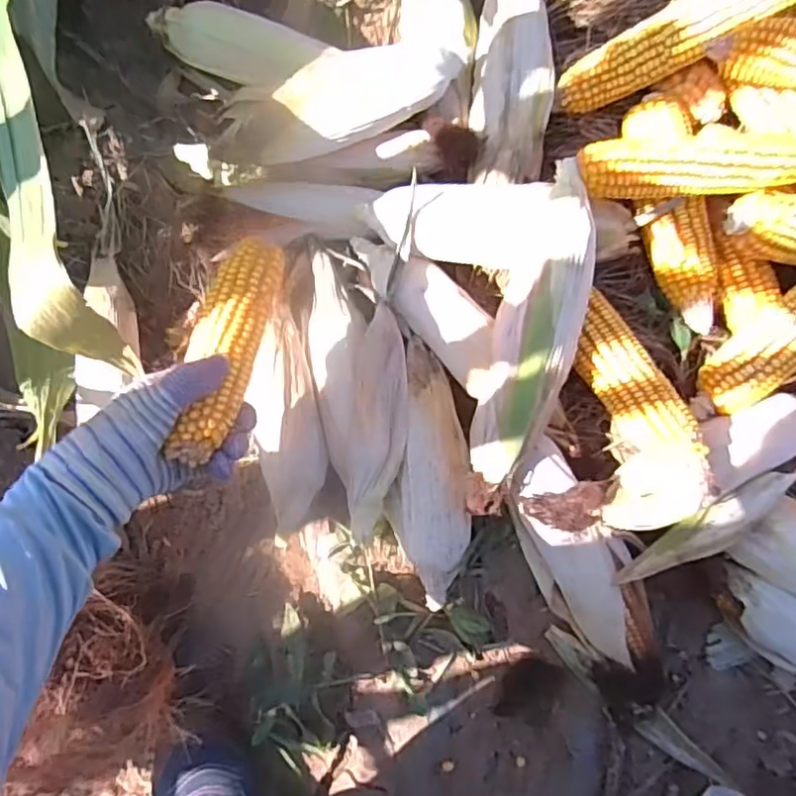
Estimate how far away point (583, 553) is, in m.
0.491
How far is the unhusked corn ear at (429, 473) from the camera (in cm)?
55.7
